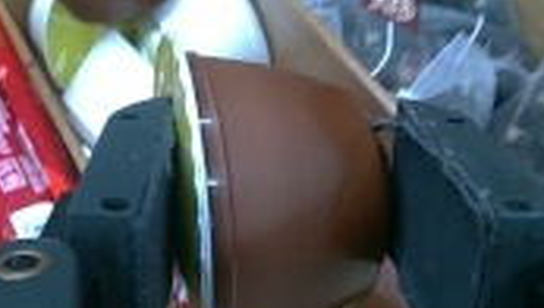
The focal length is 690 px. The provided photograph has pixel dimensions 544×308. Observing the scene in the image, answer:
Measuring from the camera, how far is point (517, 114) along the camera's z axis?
19.0cm

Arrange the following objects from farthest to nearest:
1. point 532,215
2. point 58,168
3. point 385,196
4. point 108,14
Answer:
point 108,14, point 58,168, point 385,196, point 532,215

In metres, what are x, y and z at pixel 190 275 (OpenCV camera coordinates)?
(-0.011, 0.016, 0.090)

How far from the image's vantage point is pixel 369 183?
100mm

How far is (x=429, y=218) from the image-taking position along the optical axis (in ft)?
0.29

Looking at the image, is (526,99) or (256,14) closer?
(526,99)

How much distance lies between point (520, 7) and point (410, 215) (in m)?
0.14

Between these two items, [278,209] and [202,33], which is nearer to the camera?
[278,209]

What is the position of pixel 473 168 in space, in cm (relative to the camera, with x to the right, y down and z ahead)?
(2.4, 0.2, 8.4)

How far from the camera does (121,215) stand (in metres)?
0.07

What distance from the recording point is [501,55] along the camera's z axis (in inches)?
8.24

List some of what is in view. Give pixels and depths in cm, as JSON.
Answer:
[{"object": "brown capsule", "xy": [287, 202], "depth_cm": 9.1}]

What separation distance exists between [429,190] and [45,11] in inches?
6.69

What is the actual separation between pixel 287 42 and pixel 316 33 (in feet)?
0.07

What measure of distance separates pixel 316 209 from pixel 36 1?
0.18 meters

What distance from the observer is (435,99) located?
0.599ft

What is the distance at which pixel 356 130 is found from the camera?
10.4 centimetres

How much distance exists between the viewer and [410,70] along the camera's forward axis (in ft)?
0.63
